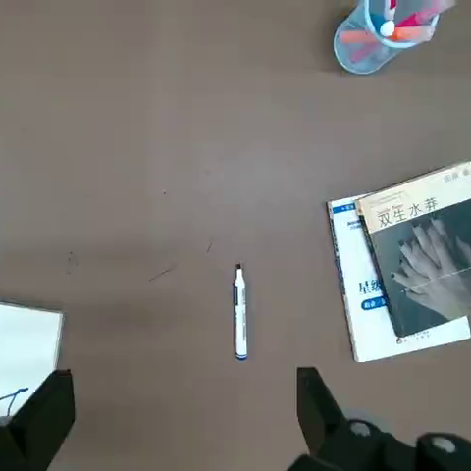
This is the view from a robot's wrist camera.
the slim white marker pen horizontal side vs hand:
right
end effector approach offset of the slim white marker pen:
37.9 centimetres
